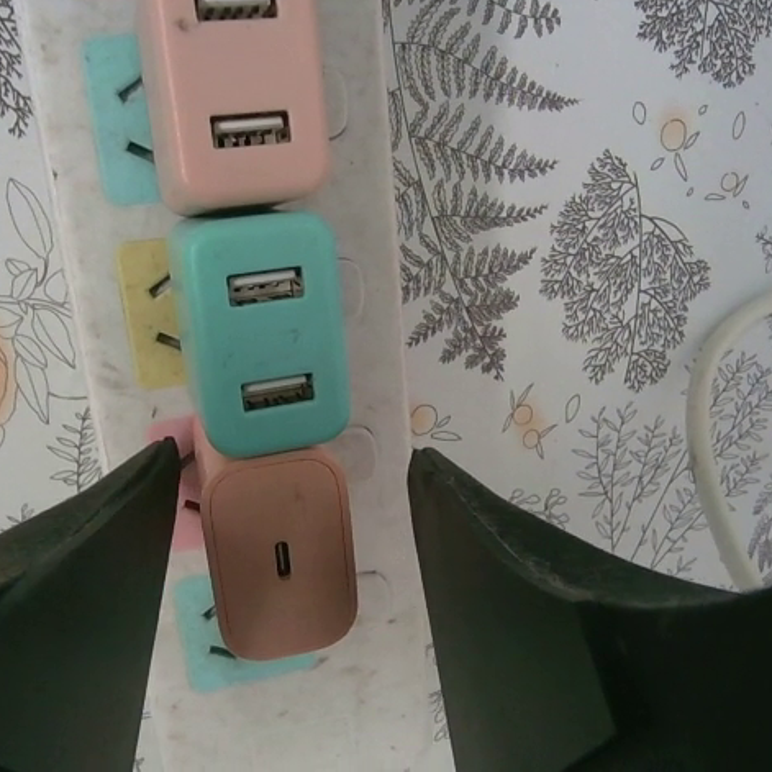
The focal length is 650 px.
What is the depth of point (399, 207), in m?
0.18
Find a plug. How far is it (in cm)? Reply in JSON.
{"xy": [254, 276], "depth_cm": 10.5}
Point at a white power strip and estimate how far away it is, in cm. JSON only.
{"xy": [349, 713], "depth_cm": 18.2}
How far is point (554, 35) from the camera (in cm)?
18.0
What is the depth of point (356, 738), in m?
0.18
